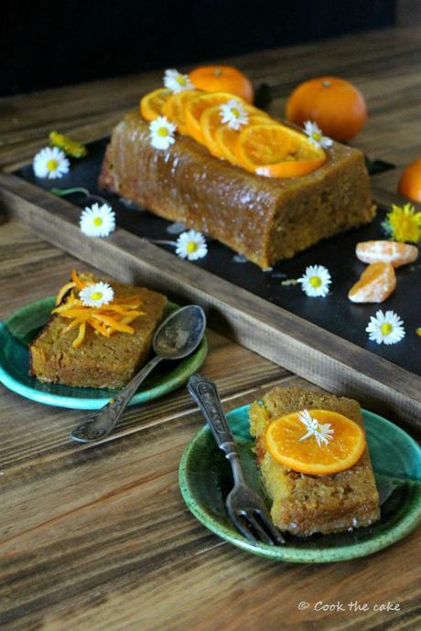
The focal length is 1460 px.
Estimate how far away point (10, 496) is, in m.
0.83
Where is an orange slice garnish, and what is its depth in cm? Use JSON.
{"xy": [313, 449], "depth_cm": 79.9}
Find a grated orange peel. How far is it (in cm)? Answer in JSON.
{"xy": [95, 314], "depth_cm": 92.6}
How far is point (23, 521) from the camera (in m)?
0.81
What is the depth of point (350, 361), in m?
0.91
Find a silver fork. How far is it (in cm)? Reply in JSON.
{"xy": [242, 492], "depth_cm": 79.9}
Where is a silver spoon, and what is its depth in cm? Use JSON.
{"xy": [166, 348], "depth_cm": 93.4}
